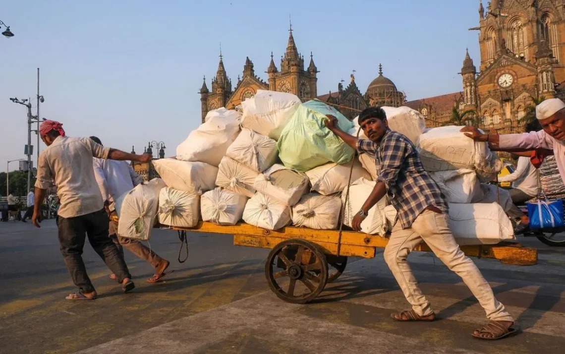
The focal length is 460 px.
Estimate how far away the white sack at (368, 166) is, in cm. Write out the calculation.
Edges: (363, 153), (376, 180)
Physical size ≈ 26.6 cm
Size in pixels = √((376 − 363)² + (180 − 153)²) = 30 px
Distance = focal length × physical size / size in pixels = 460 × 26.6 / 30 = 407.9 cm
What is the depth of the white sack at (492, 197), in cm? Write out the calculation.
Edges: (476, 193), (513, 204)
Physical size ≈ 35.4 cm
Size in pixels = √((513 − 476)² + (204 − 193)²) = 39 px
Distance = focal length × physical size / size in pixels = 460 × 35.4 / 39 = 417.5 cm
